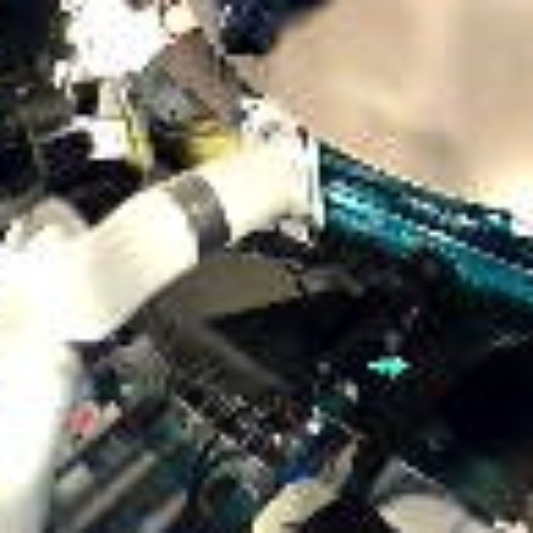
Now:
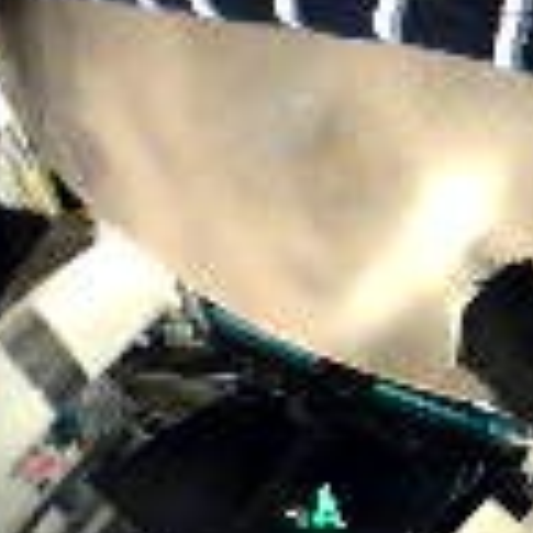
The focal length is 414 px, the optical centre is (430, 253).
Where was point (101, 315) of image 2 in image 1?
[250, 189]
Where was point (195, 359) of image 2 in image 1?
[302, 250]
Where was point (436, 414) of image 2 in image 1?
[502, 288]
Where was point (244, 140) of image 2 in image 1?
[427, 38]
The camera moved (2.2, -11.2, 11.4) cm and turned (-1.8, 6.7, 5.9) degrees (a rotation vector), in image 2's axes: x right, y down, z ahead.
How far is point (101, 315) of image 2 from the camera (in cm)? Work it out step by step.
In image 1: (250, 189)
Lens distortion: too large to triangulate
Depth ≈ 28.7 cm
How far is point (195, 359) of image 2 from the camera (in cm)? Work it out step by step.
In image 1: (302, 250)
Lens distortion: too large to triangulate
Depth ≈ 40.3 cm
